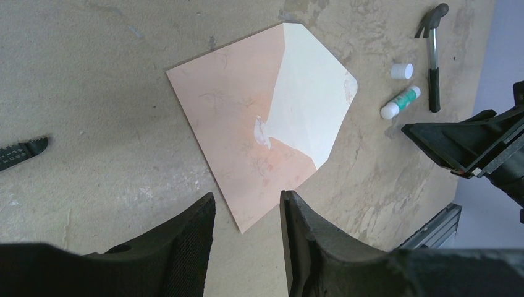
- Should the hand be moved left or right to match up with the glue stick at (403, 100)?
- For the glue stick at (403, 100), it's right.
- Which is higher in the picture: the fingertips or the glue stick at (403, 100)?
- In the picture, the glue stick at (403, 100) appears higher than the fingertips.
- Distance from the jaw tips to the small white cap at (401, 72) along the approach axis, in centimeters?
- 22.6 cm or so.
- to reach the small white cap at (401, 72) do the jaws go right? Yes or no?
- yes
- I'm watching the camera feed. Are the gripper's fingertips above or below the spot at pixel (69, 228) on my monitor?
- The gripper's fingertips appear above the spot at pixel (69, 228) in the shot.
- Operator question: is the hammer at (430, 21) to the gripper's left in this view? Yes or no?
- no
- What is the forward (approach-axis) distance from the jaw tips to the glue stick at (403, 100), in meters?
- About 0.209 m along the axis.
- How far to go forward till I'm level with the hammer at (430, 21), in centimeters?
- 28.9 cm along the approach axis.
